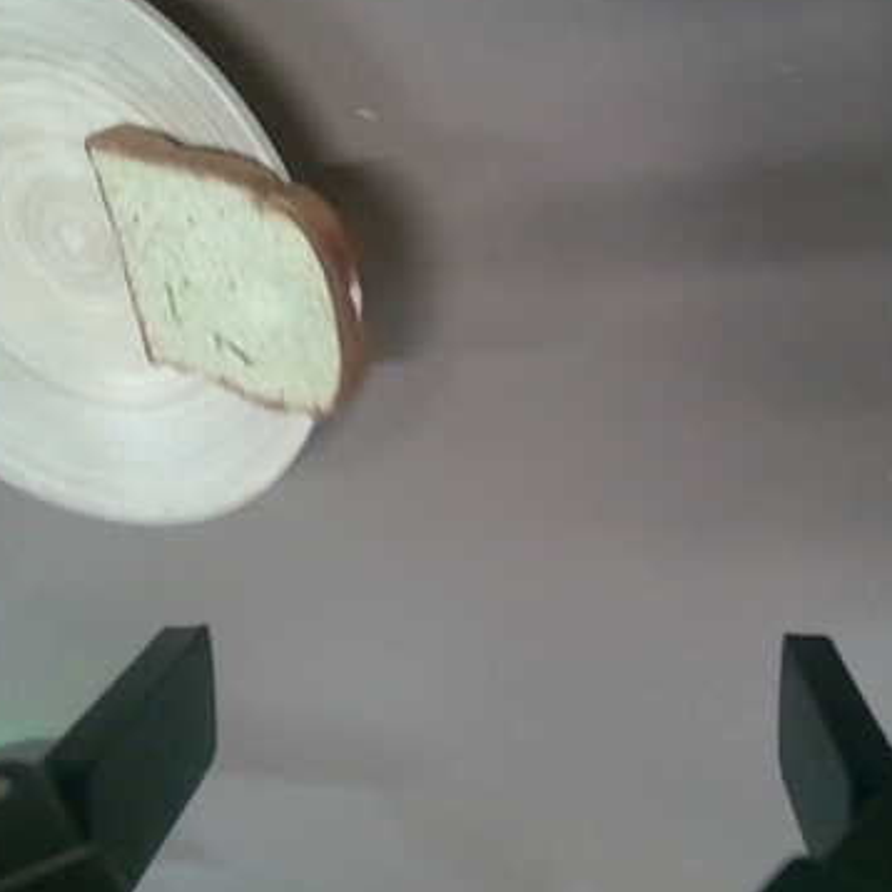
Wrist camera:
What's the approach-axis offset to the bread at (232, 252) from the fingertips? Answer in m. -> 0.243 m.
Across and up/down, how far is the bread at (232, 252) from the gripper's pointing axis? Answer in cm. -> Left 12.6 cm, then up 5.4 cm.
